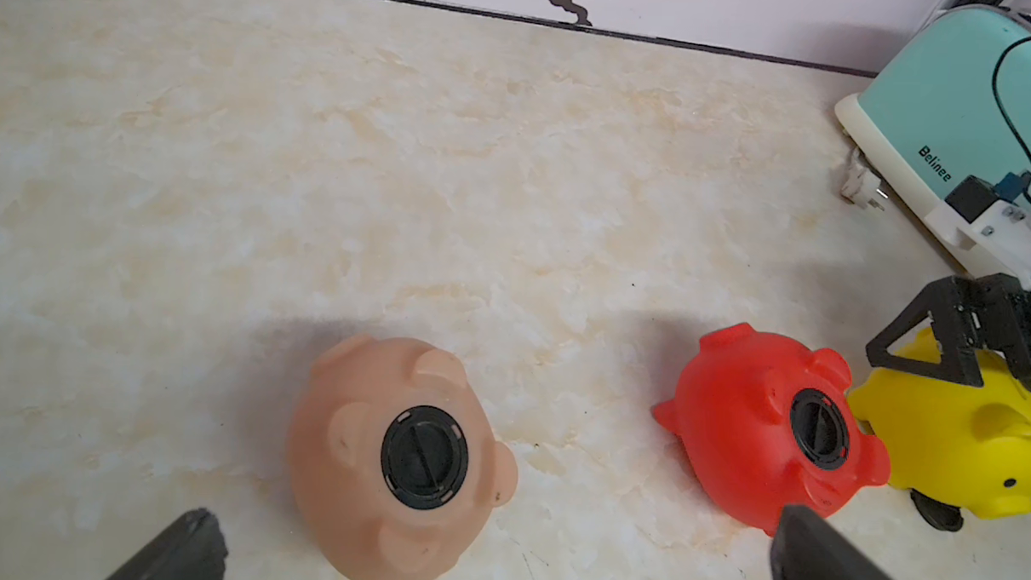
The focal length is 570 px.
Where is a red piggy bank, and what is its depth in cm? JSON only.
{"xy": [776, 445], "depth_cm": 33.0}
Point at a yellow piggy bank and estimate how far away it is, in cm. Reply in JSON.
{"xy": [975, 445], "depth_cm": 37.6}
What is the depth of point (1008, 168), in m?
0.577
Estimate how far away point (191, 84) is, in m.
0.503
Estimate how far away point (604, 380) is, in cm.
43.1
